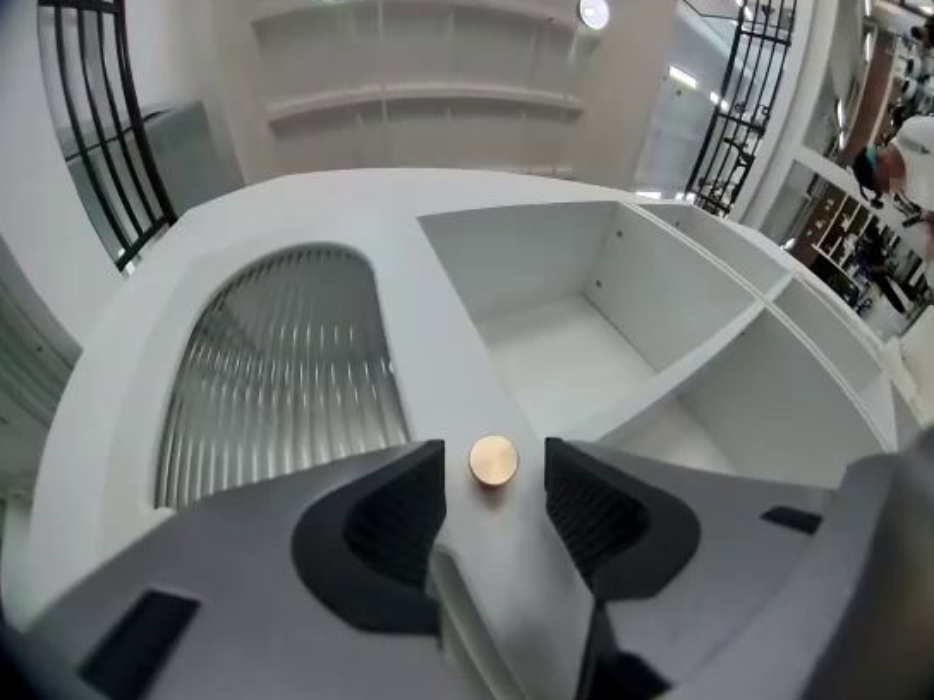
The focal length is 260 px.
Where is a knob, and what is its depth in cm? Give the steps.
Position in the image: (495, 460)
Endpoints: (493, 434), (493, 488)
Apparent span = 488 - 434 = 54 px
Real span ~ 2.2 cm
Depth = focal length * real span / apparent span = 260 * 2.2 / 54 = 10.6 cm
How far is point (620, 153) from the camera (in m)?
4.048
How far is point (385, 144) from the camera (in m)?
3.235
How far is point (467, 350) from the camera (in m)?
0.164
